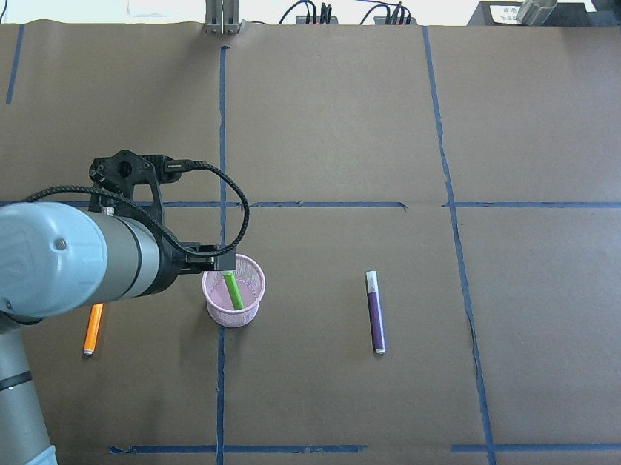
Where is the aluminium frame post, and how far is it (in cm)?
(221, 16), 99.2 cm
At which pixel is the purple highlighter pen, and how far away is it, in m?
(376, 317), 0.817 m
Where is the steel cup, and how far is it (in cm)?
(532, 12), 107.3 cm
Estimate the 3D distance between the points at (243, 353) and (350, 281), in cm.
21.3
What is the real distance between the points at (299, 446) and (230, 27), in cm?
78.5
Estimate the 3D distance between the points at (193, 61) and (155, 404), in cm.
64.7
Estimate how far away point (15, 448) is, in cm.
37.5
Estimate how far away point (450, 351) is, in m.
0.811
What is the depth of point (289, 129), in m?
0.951
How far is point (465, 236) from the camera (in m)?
0.883
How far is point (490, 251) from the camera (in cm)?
86.5
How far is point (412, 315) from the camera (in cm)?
82.7
